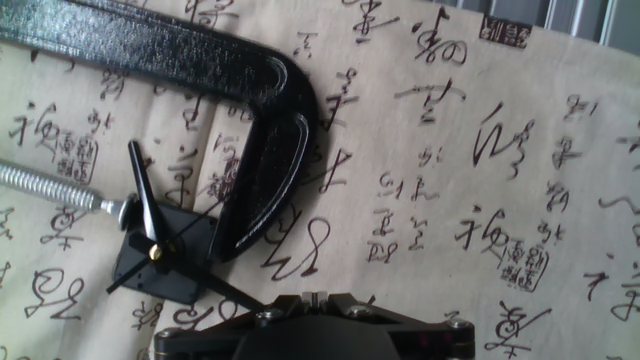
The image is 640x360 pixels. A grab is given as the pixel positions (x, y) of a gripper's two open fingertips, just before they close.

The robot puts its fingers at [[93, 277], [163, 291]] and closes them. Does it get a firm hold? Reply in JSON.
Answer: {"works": true}

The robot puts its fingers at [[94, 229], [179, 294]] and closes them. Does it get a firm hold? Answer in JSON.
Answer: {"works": true}

